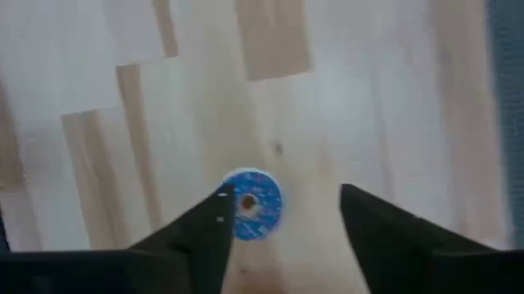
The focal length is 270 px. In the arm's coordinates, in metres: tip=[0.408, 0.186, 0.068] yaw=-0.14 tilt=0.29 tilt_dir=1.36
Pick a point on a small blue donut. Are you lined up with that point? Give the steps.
Small blue donut: at (249, 203)
Going straight down, the gripper lands at: (274, 166)
Gap right in the picture ≈ -0.018 m
Gap up in the picture ≈ -0.023 m
Picture right, in the arm's axes = (cos(yaw), sin(yaw)) = (cos(-0.14), sin(-0.14)) = (0.990, -0.140)
Picture up, in the arm's axes = (-sin(yaw), cos(yaw)) = (0.140, 0.990)
Move = gap right × picture right + gap up × picture up = -0.018 × (0.990, -0.140) + (-0.023) × (0.140, 0.990) = (-0.021, -0.020) m
Goal = tip + move = (0.408, 0.186) + (-0.021, -0.020) = (0.387, 0.166) m
Distance to move = √((-0.021)² + (-0.020)²) = 0.029 m
Lined up (within 0.02 m)? 0.029 ≥ 0.02, so no
